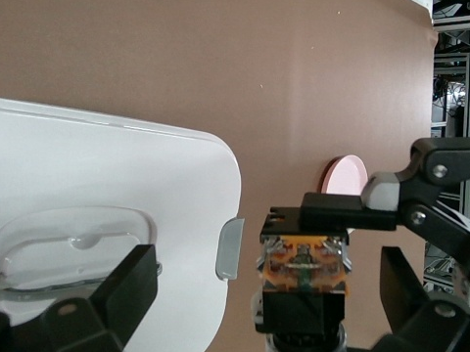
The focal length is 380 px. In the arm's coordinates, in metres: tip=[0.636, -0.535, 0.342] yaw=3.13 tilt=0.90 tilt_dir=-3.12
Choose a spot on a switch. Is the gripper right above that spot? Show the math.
Switch: pixel (303, 275)
Spot straight below the gripper: (80, 200)
Offset right in the picture ≈ 0.023 m
Offset up in the picture ≈ -0.012 m
Picture right, in the arm's axes = (cos(yaw), sin(yaw)) = (cos(3.13), sin(3.13)) = (-1.000, 0.012)
Picture up, in the arm's axes = (-sin(yaw), cos(yaw)) = (-0.012, -1.000)
Move = offset right × picture right + offset up × picture up = 0.023 × (-1.000, 0.012) + (-0.012) × (-0.012, -1.000) = (-0.023, 0.012) m
Target = tip + move = (0.636, -0.535) + (-0.023, 0.012) = (0.613, -0.523) m
Length of the move = √((-0.023)² + 0.012²) = 0.026 m
Lined up (within 0.02 m)? 0.026 ≥ 0.02, so no
